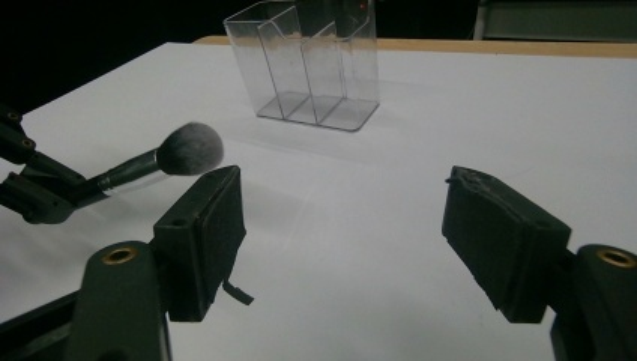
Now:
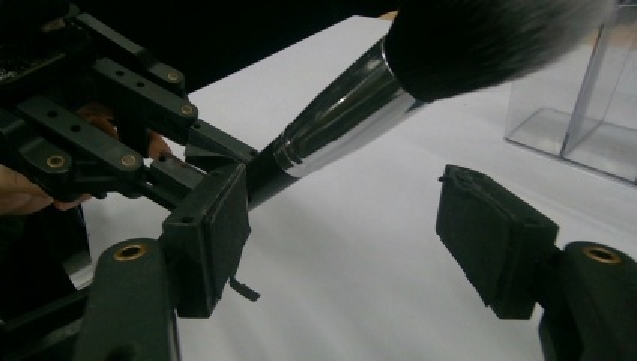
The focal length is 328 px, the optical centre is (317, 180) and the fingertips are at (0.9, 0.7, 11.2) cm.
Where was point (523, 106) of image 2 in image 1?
[262, 92]
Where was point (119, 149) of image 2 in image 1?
out of view
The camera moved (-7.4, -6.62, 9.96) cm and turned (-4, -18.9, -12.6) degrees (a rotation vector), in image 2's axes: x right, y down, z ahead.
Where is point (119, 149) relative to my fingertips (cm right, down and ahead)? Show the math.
Match in image 1: out of view, so can't triangulate
Depth ≈ 12.1 cm
Right of the camera = (x − centre x) × depth ÷ focal length = (119 − 317) × 12.1 ÷ 328 = -7.3 cm
Down from the camera = (y − centre y) × depth ÷ focal length = (149 − 180) × 12.1 ÷ 328 = -1.1 cm
From the fingertips = (right, down, depth) − fingertips = (-7.3, -1.1, 12.1) − (0.9, 0.7, 11.2) = (-8.2, -1.8, 0.9) cm
Between the fingers? no
